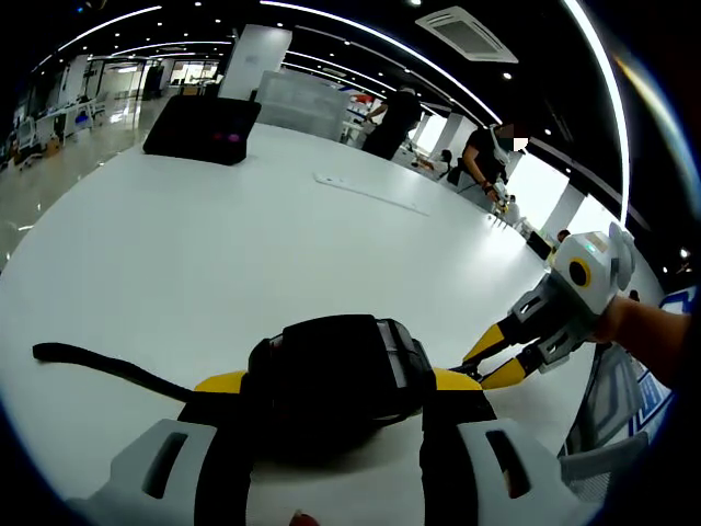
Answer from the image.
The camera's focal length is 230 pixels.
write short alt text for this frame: Fisheye view of grippers around a dark object on a white table in an open office.
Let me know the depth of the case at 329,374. 7.4 cm
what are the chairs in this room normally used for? They're for people to sit on.
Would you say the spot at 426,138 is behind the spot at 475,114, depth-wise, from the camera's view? yes
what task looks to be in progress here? Grippers seem to be grasping or handling a black strapped item on a tabletop.
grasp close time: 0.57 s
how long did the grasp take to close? 0.57 s
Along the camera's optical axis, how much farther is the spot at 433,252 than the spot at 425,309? 13.6 cm
